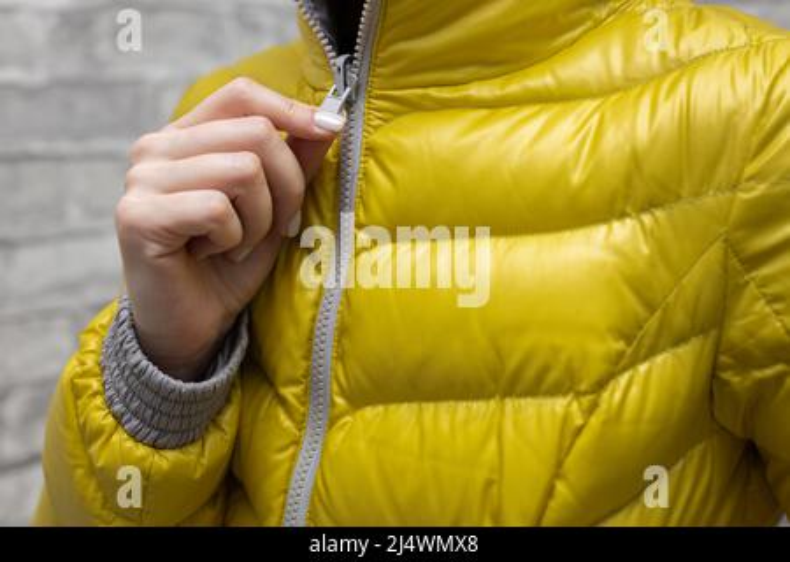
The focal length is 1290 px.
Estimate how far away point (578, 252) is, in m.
0.840
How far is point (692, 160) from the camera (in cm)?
82.5
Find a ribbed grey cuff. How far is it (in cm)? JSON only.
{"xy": [162, 392], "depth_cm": 87.1}
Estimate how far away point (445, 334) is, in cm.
85.7
